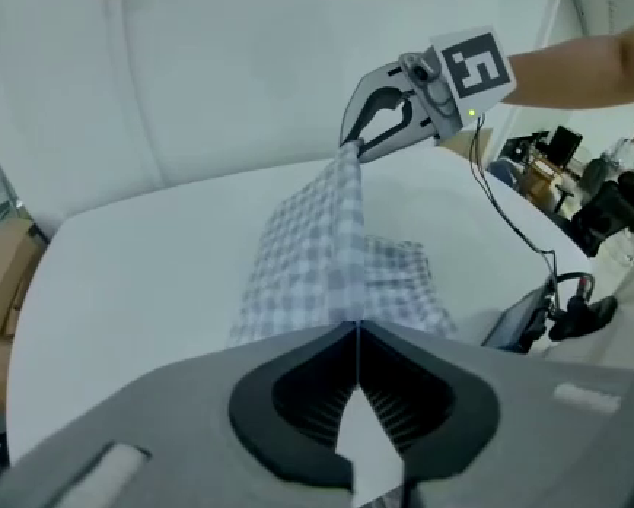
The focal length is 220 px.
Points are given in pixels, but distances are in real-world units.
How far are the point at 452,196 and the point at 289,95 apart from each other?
47.8 cm

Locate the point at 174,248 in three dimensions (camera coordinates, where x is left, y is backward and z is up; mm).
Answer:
(245, -361, 2)

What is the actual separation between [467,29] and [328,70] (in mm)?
453

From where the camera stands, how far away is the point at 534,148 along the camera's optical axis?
1.95 metres

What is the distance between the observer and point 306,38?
0.37 meters

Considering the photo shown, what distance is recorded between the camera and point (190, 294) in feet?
1.02

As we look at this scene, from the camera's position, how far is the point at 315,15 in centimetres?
33.1

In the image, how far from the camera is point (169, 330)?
27.8 cm

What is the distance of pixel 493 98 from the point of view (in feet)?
0.41

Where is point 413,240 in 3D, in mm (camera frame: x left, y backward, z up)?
(-166, -359, 21)

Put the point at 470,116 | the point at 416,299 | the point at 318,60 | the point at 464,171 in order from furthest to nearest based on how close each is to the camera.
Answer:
the point at 464,171
the point at 318,60
the point at 416,299
the point at 470,116

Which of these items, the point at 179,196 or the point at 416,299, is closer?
the point at 416,299

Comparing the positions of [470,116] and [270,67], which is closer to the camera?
[470,116]

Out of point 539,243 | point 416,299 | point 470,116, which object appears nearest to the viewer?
point 470,116

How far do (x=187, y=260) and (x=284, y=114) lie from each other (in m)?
0.41

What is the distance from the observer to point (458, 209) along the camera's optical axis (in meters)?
0.41

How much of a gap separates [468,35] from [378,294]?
0.31 metres

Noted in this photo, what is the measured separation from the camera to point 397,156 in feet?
1.86

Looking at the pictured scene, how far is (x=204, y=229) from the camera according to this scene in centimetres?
38.2

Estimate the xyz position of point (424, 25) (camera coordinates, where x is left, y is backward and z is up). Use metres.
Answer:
(-0.302, -0.401, 0.700)

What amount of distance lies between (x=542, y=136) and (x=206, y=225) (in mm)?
4374

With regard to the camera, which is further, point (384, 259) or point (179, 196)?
point (179, 196)

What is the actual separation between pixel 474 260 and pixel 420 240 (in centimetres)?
10.6
